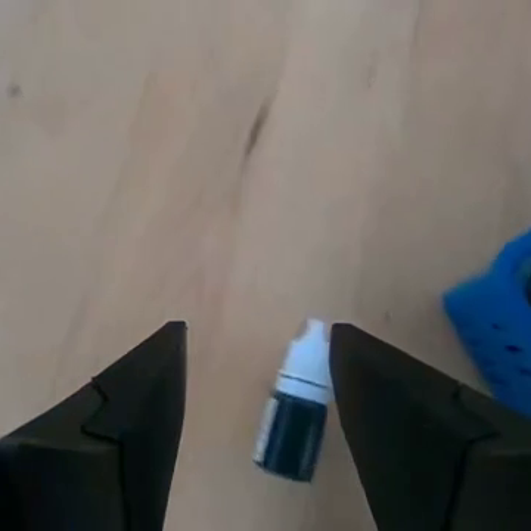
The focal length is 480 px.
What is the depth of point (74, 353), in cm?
16.1
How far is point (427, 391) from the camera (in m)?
0.072
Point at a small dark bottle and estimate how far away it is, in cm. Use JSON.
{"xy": [295, 412], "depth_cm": 15.2}
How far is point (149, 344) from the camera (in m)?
0.092
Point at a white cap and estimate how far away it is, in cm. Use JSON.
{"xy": [304, 382], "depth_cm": 15.5}
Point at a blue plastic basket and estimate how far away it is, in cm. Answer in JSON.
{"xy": [502, 331], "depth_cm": 13.2}
